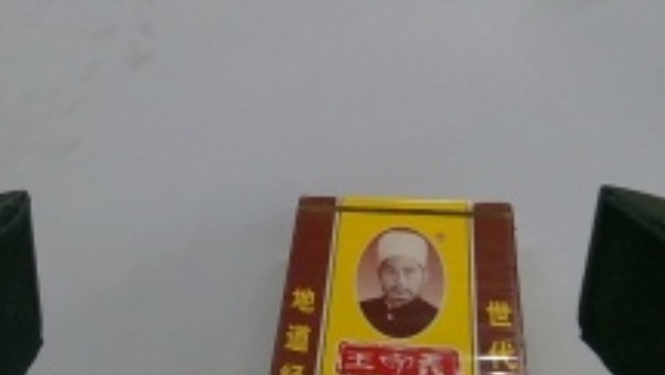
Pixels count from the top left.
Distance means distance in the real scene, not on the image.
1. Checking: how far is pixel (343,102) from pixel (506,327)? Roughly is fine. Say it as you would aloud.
one hundred fifteen millimetres
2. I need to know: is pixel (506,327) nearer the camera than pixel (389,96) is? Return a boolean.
true
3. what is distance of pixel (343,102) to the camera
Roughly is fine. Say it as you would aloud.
two hundred fifty-three millimetres
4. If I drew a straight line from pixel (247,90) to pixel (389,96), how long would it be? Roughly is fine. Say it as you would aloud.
fifty-five millimetres
